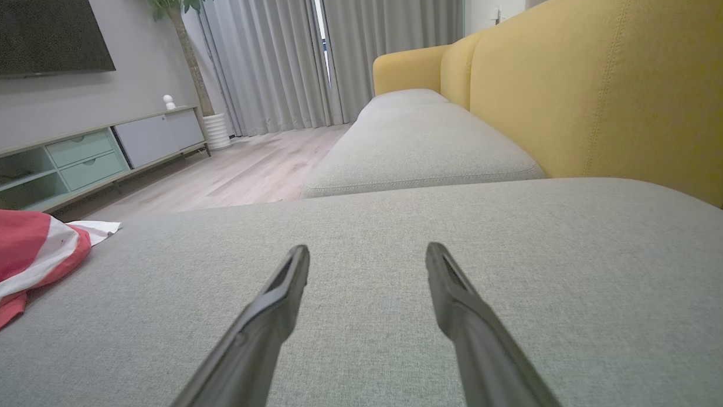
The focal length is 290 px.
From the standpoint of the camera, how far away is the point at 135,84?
8.513 ft

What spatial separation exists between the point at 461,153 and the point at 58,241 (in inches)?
28.05

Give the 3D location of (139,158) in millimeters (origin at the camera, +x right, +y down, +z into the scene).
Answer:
(-1683, -340, 2193)

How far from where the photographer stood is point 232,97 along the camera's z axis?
381.4 cm

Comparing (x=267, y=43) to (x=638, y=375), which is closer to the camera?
(x=638, y=375)

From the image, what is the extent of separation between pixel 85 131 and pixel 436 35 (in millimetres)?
3285

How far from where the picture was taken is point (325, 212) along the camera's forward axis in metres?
0.407

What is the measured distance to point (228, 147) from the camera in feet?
10.893

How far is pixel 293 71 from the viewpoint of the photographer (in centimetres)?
361.9

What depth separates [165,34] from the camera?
2992 millimetres

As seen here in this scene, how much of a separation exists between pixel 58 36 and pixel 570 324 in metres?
3.052

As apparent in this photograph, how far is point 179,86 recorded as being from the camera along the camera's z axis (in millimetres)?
3114

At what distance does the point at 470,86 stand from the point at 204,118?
8.866ft

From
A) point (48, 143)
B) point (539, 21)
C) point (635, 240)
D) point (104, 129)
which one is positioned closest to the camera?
point (635, 240)

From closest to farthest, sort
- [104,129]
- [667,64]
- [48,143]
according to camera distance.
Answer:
[667,64] < [48,143] < [104,129]

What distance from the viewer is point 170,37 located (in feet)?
10.036

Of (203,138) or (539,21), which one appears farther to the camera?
(203,138)

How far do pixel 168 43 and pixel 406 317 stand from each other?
151.54 inches

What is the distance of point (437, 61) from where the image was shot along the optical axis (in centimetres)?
256.3

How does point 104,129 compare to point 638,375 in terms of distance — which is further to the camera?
point 104,129

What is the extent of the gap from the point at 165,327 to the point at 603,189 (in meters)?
0.538

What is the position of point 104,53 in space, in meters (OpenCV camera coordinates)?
(-1.995, -1.168, 2.255)

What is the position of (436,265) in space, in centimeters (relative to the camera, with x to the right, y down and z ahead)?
(2.4, 2.0, 9.3)
